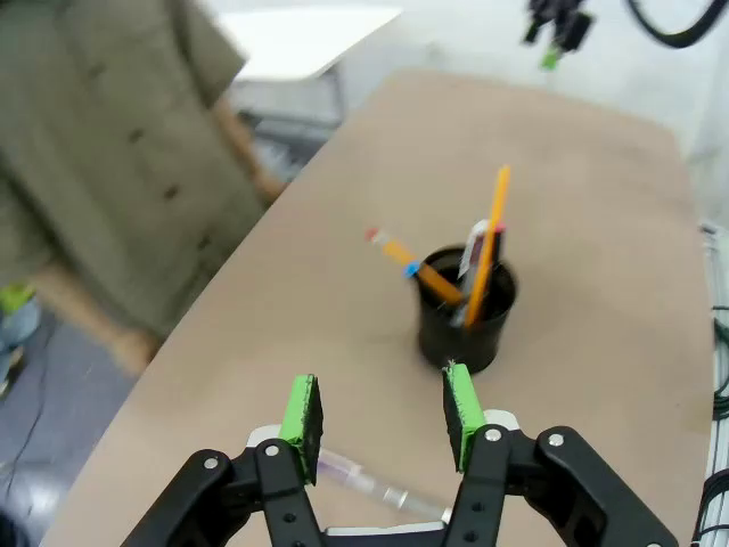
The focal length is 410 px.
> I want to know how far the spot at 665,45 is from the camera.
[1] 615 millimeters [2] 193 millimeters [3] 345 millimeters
3
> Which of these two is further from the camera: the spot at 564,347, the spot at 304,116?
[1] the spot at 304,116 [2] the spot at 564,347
1
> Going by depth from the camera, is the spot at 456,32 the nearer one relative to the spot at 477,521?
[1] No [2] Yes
1
